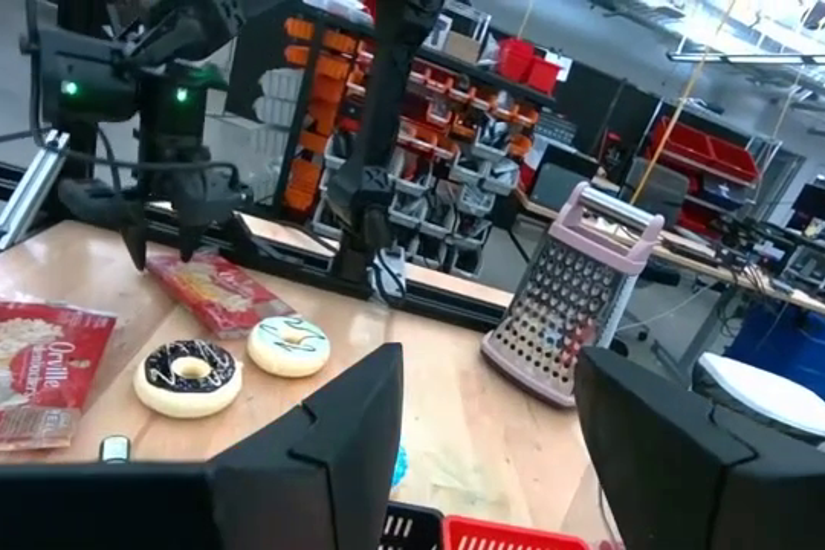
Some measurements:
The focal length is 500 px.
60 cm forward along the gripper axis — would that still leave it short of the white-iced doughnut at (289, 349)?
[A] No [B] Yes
[A]
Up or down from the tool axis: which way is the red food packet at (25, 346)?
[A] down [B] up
[A]
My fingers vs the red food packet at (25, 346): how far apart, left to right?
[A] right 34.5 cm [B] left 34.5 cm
[B]
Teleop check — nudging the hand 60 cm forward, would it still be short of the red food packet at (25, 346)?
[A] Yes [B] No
[B]
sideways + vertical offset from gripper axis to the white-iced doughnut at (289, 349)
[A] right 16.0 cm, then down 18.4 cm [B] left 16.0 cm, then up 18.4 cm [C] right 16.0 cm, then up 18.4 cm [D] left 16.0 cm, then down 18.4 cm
[D]
